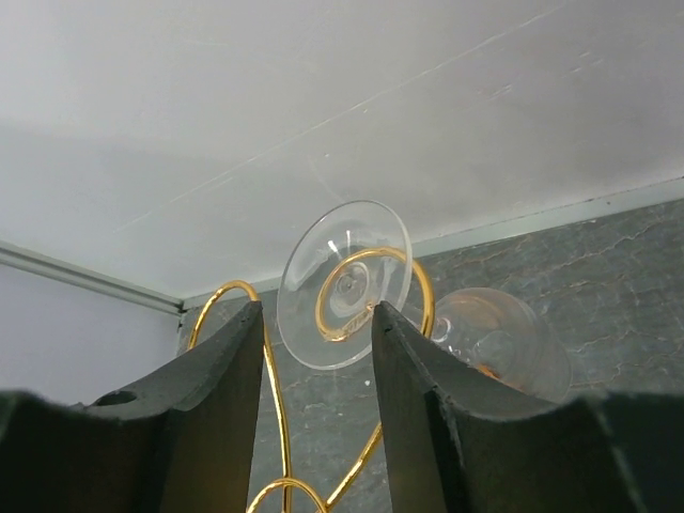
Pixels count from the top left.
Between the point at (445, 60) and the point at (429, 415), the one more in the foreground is the point at (429, 415).
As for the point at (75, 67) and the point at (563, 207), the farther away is the point at (563, 207).
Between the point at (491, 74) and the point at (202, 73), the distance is 8.8 in.
